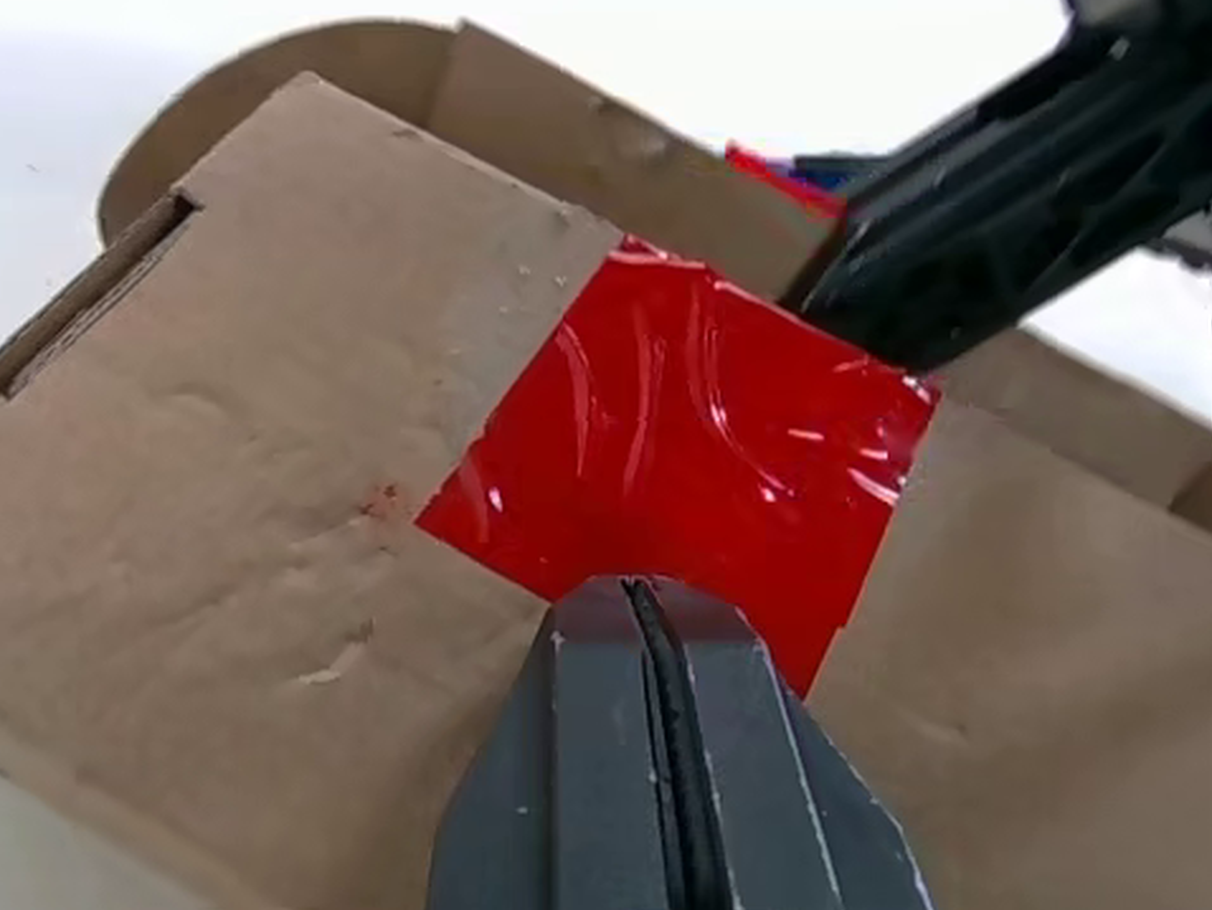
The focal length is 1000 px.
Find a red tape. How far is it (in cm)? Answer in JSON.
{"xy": [683, 455], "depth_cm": 11.5}
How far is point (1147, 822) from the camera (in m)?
0.107
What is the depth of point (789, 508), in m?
0.115
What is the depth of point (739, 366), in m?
0.122
